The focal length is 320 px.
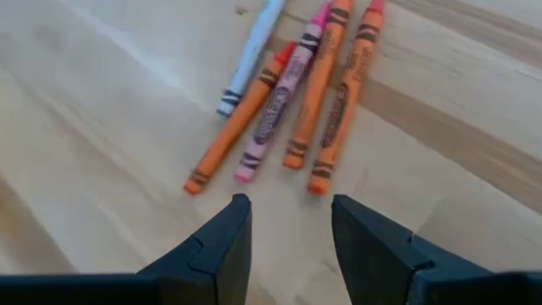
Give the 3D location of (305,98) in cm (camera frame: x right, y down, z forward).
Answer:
(1.6, -2.5, 14.4)

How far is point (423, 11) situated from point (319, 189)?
0.284 ft

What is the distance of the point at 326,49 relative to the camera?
14.2cm

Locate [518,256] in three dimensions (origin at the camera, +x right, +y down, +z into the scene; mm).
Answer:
(90, 38, 116)

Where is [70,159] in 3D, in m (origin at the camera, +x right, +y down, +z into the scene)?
(-0.134, 0.005, 0.209)

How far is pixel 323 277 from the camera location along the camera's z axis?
142 mm

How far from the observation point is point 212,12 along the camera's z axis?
0.173 meters

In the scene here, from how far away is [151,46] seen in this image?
0.188 meters

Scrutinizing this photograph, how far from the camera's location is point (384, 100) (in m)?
0.136

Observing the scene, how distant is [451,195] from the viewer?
125 millimetres

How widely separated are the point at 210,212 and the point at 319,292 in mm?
66

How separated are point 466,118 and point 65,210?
0.236 meters

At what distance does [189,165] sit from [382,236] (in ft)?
0.401

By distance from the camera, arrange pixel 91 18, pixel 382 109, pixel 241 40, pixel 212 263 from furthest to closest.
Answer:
pixel 91 18 > pixel 241 40 > pixel 382 109 > pixel 212 263

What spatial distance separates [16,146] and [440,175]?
28.0 centimetres

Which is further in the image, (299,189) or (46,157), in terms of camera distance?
(46,157)

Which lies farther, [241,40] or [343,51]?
[241,40]

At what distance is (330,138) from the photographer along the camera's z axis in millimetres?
139

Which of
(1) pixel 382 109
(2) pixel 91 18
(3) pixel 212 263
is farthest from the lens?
(2) pixel 91 18

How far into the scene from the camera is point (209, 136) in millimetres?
169

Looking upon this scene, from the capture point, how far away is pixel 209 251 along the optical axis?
0.065 meters

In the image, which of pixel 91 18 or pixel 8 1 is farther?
pixel 8 1

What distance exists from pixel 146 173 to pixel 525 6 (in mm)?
192
